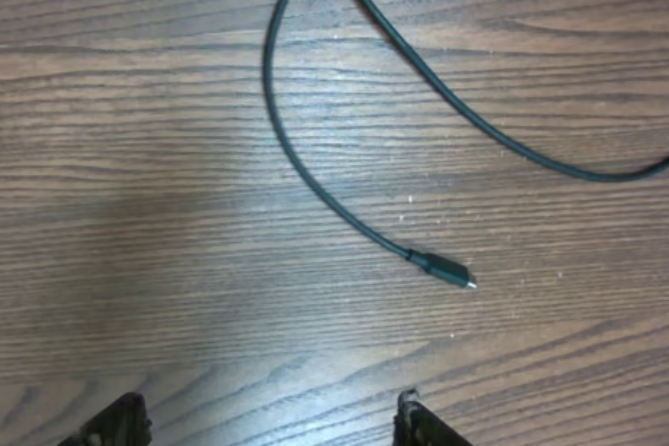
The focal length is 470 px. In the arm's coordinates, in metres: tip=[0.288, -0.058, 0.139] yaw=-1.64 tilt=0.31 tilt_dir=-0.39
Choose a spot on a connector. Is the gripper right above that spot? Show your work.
Connector: at (442, 268)
Spot straight below the gripper: (246, 274)
Error right in the image ≈ 0.103 m
Error up in the image ≈ 0.002 m
Image right, in the arm's axes = (cos(yaw), sin(yaw)) = (cos(-1.64), sin(-1.64)) = (-0.069, -0.998)
Image up, in the arm's axes = (-sin(yaw), cos(yaw)) = (0.998, -0.069)
Move = error right × image right + error up × image up = 0.103 × (-0.069, -0.998) + 0.002 × (0.998, -0.069) = (-0.005, -0.103) m
Target = tip + move = (0.288, -0.058) + (-0.005, -0.103) = (0.283, -0.161) m
Length of the move = √((-0.005)² + (-0.103)²) = 0.103 m
Lined up (within 0.02 m)? 0.103 ≥ 0.02, so no
